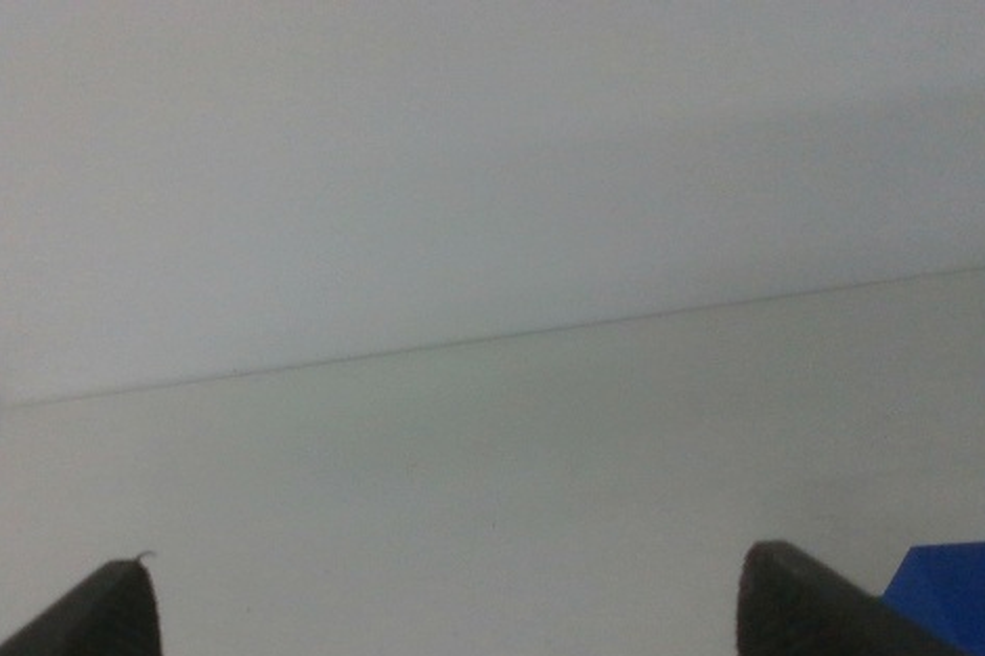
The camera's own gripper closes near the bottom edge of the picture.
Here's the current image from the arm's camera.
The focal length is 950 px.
the blue cube left/right from fingers (meters; use signs: + is right): 0.23
the blue cube z distance from camera (meters): 0.41
